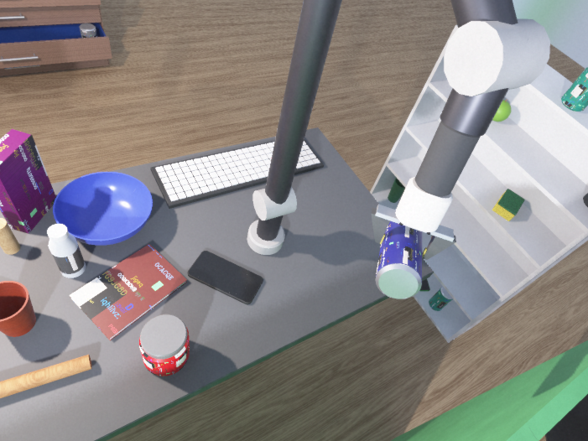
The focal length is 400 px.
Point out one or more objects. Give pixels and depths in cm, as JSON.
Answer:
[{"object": "phone", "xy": [226, 277], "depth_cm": 85.7}, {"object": "jar", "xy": [164, 345], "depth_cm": 66.1}, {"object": "can", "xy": [400, 262], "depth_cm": 45.6}, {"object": "cylinder", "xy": [4, 236], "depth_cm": 76.4}]

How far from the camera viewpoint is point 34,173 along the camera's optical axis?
0.80m

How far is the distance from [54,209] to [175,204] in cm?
23.6

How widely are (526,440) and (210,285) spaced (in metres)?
0.60

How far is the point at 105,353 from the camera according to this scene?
2.389 feet

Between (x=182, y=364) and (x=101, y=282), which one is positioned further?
(x=101, y=282)

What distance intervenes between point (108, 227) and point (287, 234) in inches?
15.38

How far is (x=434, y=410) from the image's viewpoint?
149.0 centimetres

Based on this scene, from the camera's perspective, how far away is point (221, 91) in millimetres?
2408

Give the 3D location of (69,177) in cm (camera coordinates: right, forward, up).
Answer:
(-98.8, 181.6, 19.1)

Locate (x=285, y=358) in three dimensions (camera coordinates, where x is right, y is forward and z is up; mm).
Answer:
(-31, 1504, -513)

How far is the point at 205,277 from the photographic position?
2.777ft

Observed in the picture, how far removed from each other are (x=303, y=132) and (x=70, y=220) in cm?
53.2

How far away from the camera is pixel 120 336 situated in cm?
75.0

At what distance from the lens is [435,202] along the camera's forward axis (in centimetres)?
44.4

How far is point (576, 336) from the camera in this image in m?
1.82

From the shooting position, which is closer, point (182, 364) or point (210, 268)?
point (182, 364)
